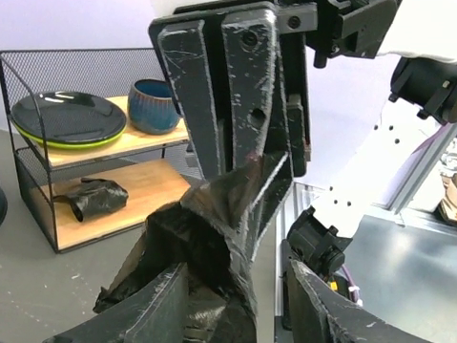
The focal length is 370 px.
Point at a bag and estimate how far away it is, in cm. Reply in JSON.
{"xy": [210, 289], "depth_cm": 16.9}
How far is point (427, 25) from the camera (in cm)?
33.5
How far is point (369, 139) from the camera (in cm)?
49.8
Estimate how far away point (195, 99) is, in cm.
17.4
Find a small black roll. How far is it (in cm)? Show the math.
Location: (91, 197)
Edge pixels: (68, 204), (123, 188)
Size in the image = √((123 - 68)² + (204 - 188)²) = 57 px
Real size ≈ 9.3 cm
Depth = focal length · real size / size in the image = 370 · 9.3 / 57 = 60.4 cm
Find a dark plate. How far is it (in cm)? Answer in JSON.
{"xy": [67, 116], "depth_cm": 51.5}
